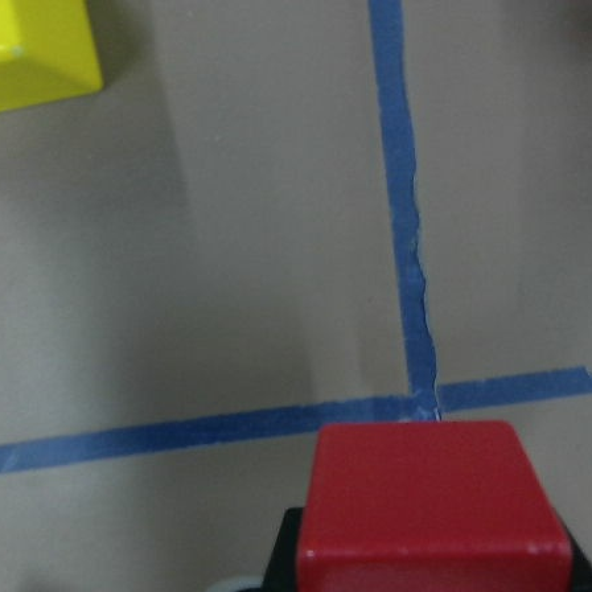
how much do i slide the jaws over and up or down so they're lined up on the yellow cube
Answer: 0.092 meters to the left and 0.119 meters up.
